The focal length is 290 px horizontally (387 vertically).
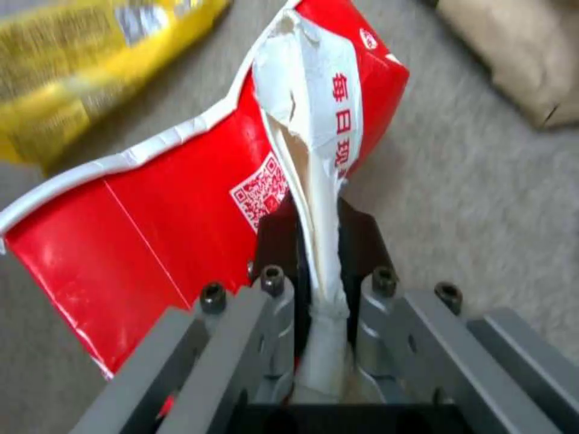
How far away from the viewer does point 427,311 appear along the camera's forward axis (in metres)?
0.073

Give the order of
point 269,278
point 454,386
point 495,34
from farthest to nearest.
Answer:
point 495,34, point 269,278, point 454,386

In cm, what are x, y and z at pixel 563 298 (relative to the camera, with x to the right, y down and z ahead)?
(14.2, 3.2, 15.2)

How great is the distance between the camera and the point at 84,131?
0.199 metres

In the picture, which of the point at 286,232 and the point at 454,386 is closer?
the point at 454,386

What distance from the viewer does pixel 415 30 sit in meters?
0.209

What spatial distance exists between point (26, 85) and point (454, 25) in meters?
0.259

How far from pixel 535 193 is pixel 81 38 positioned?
27.6 cm

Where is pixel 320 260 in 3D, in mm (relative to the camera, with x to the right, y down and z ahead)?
(10, 11, 103)

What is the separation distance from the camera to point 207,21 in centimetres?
21.8

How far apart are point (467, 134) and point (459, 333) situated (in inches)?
5.91

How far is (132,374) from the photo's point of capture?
62 millimetres

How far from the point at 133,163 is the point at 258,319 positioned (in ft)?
0.324

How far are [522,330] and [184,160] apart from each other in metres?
0.138

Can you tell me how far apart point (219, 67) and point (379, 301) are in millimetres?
180

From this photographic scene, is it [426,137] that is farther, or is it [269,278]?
[426,137]

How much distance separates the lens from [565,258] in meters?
0.158

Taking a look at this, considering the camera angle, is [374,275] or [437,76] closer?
[374,275]

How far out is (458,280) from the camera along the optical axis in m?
0.159

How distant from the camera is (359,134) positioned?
0.398ft

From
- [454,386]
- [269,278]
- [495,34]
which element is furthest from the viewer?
[495,34]

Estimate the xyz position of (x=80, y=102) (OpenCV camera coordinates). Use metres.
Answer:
(-0.127, -0.052, 0.174)

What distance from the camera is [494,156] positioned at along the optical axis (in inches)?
7.03
